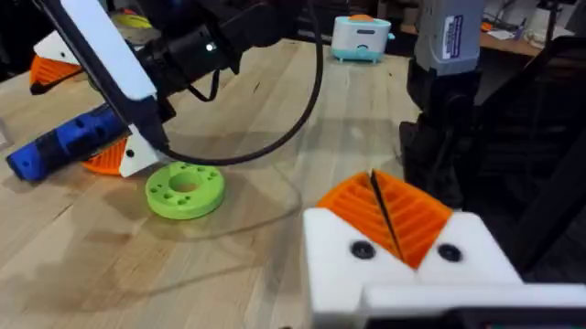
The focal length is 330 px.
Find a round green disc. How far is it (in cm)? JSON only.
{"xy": [184, 188], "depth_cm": 40.5}
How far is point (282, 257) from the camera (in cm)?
34.1
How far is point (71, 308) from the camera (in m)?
0.28
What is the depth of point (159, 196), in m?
0.37
